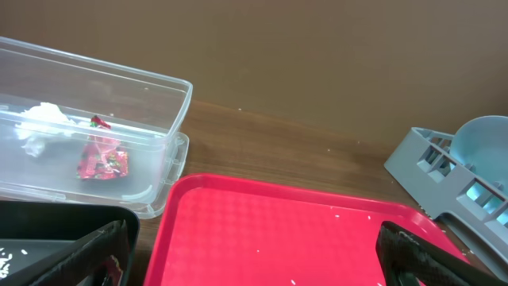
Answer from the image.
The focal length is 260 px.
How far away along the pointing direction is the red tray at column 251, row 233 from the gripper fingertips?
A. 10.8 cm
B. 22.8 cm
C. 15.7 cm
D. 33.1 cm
C
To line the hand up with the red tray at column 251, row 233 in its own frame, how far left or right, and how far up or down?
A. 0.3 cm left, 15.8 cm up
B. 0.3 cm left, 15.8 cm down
B
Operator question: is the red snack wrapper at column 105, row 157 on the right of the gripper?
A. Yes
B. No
B
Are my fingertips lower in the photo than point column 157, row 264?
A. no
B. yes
A
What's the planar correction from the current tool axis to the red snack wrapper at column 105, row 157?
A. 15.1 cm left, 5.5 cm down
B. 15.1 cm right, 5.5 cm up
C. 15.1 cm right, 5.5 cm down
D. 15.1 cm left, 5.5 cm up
A
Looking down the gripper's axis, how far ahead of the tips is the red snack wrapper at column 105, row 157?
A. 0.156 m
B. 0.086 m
A
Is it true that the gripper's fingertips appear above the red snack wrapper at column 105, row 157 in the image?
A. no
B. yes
A
